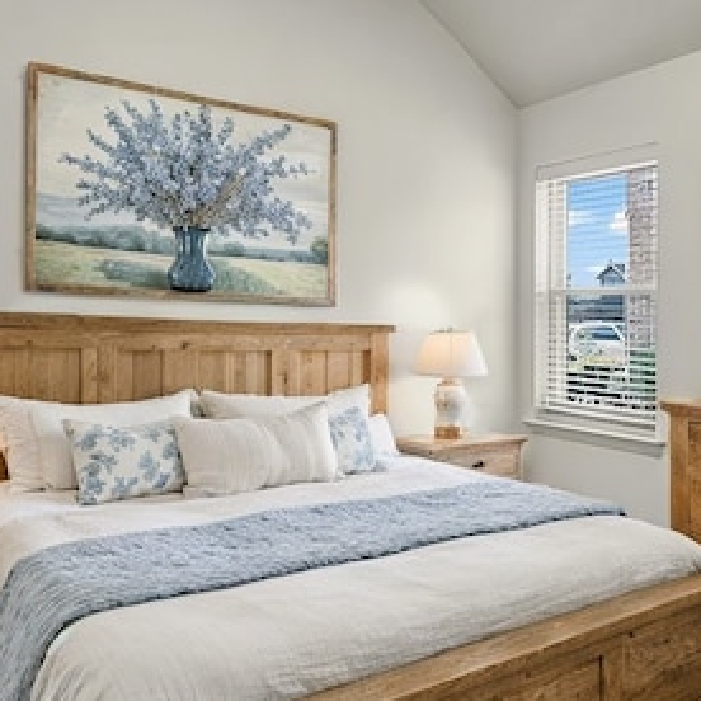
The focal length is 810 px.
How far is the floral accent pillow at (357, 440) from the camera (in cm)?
341.6
